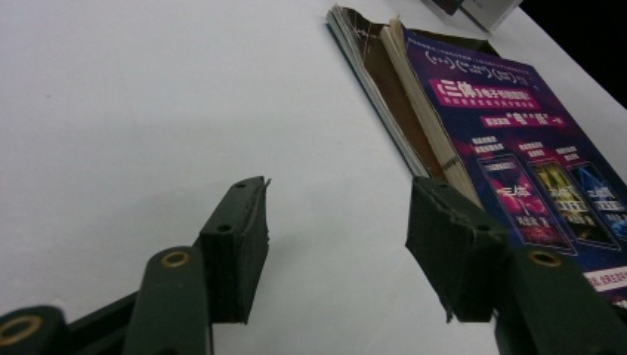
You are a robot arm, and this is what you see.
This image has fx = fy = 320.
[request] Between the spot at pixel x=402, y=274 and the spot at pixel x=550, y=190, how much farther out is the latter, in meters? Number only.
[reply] 0.06
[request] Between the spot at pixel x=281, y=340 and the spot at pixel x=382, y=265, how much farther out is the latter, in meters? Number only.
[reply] 0.03
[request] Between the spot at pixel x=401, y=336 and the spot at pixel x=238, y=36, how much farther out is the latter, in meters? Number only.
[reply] 0.07
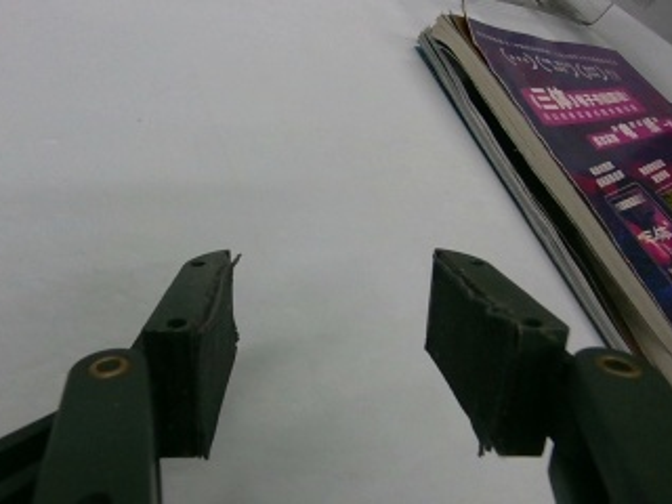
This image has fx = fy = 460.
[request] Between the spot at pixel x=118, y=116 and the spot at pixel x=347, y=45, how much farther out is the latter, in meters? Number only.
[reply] 0.09
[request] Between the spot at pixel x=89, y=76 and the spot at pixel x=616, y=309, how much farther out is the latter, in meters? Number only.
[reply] 0.03
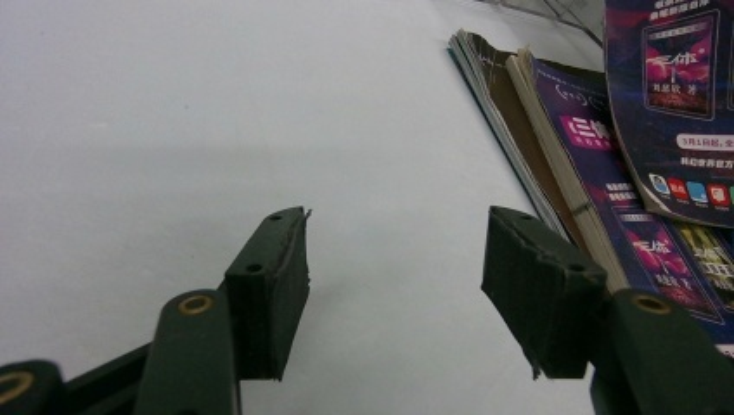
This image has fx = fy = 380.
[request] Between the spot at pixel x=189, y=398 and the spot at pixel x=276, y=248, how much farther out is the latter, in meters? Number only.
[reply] 0.03
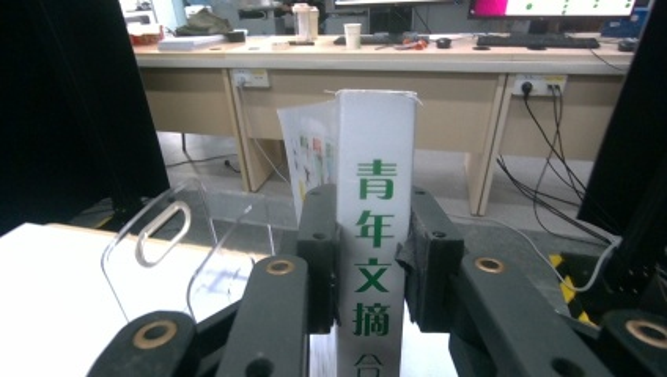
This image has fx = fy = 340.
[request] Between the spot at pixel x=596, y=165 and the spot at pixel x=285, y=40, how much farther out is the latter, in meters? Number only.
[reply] 0.61
